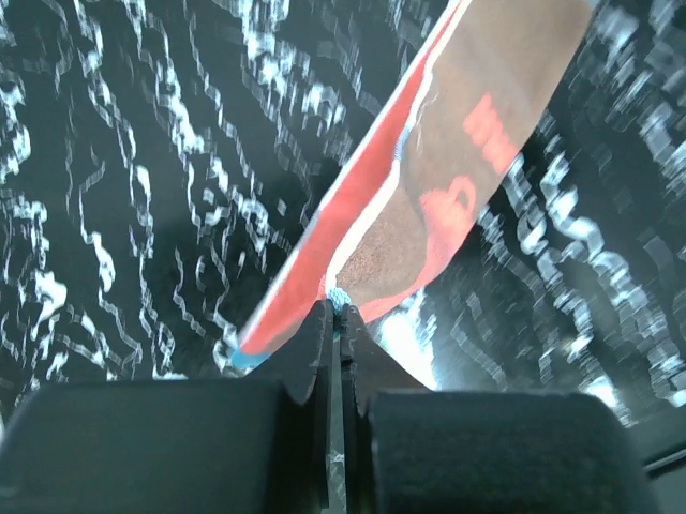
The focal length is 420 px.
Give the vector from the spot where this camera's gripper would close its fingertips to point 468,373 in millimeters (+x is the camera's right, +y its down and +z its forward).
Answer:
(109, 78, 211)

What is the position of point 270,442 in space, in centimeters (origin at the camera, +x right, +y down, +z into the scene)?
(-0.7, 1.8, 4.0)

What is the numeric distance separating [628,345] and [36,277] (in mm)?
531

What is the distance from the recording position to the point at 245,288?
372 millimetres

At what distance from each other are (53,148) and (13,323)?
16.7 centimetres

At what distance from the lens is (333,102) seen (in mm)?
405

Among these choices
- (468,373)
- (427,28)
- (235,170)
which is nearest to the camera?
(468,373)

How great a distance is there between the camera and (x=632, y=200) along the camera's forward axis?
388 mm

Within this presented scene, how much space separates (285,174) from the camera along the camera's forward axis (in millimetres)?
391

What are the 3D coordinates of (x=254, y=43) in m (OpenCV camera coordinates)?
(-0.090, -0.219, 0.416)

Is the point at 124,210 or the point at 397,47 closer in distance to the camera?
the point at 124,210

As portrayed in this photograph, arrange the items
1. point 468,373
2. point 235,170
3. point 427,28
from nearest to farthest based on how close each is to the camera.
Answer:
1. point 468,373
2. point 235,170
3. point 427,28

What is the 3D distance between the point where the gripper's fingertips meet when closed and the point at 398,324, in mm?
226

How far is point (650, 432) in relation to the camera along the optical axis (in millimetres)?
353

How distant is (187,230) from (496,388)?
0.31 metres

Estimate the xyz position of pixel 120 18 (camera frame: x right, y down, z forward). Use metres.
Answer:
(-0.228, -0.247, 0.421)

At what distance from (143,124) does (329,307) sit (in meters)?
0.36

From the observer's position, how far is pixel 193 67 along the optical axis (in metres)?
0.41

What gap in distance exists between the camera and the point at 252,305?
369 mm

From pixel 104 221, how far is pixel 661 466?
0.53 meters

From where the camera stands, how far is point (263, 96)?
1.330ft

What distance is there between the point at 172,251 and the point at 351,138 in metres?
0.20

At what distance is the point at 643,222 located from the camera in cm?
38.5

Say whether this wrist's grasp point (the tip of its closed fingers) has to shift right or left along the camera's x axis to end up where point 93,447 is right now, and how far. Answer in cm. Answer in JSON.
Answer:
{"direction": "left", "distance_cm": 1.7}

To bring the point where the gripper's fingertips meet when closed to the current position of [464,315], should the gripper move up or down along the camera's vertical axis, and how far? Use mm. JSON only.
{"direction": "down", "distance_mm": 29}

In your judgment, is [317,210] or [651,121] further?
[651,121]
